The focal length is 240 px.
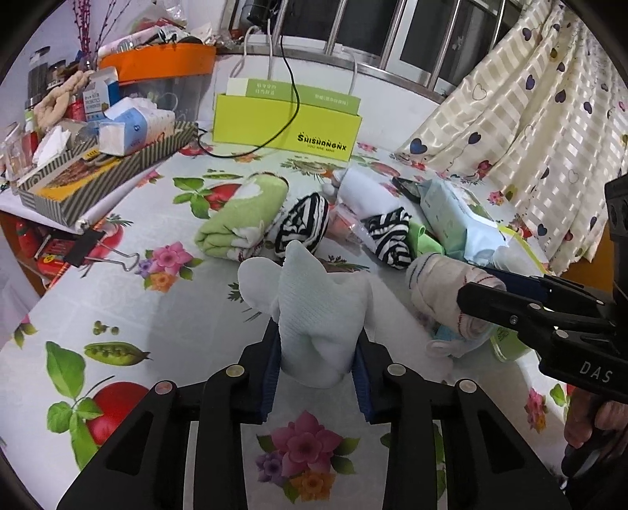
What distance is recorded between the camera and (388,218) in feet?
0.757

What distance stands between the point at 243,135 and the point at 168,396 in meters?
0.443

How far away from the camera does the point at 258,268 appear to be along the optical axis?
109 millimetres

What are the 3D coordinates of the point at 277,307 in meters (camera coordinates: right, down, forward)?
(-0.015, 0.019, 0.102)

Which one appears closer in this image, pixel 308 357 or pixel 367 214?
pixel 308 357

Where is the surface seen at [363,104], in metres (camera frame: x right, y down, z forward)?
(0.131, -0.405, 0.507)

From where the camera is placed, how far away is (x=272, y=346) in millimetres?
92

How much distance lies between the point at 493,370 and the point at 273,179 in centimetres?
29.5

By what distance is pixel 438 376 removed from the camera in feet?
0.494

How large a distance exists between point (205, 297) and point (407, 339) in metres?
0.151

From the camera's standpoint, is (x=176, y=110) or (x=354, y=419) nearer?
(x=354, y=419)

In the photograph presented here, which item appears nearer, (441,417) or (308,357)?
(441,417)

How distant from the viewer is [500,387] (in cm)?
15.1

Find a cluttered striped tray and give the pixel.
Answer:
(98, 165)

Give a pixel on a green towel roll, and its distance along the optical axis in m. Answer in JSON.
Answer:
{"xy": [243, 216], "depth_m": 0.185}

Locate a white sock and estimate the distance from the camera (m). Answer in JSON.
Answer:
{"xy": [314, 309], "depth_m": 0.094}

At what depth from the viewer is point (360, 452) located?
108mm

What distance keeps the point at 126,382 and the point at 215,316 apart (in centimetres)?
8.1

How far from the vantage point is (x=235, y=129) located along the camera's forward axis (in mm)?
381

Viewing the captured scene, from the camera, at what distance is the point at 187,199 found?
0.796 feet
